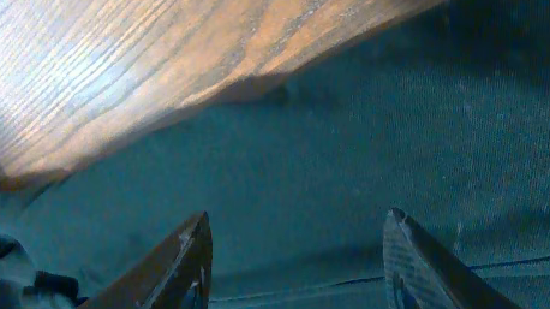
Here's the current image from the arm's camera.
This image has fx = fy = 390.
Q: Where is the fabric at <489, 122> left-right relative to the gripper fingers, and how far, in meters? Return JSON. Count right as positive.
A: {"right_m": 0.083}
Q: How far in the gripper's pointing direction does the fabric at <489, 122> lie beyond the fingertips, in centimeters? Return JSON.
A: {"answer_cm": 7.7}
